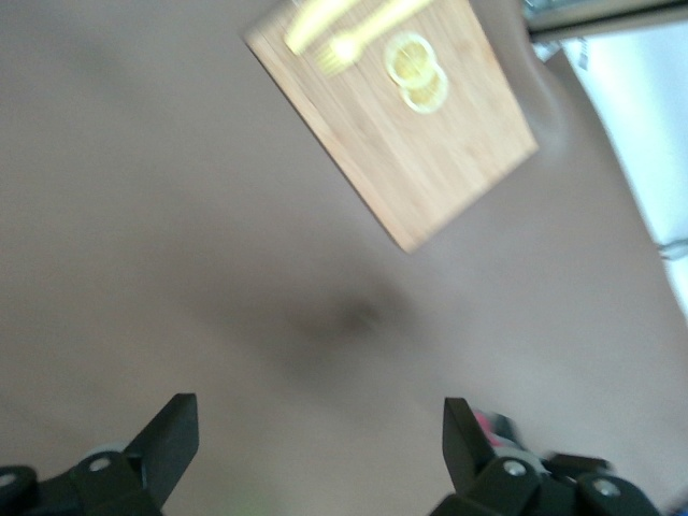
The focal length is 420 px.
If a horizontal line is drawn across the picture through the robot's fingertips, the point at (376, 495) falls below it.
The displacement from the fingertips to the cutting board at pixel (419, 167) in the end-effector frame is 106mm right, 154mm up and 405mm forward.
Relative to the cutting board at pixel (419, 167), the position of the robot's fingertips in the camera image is lower.
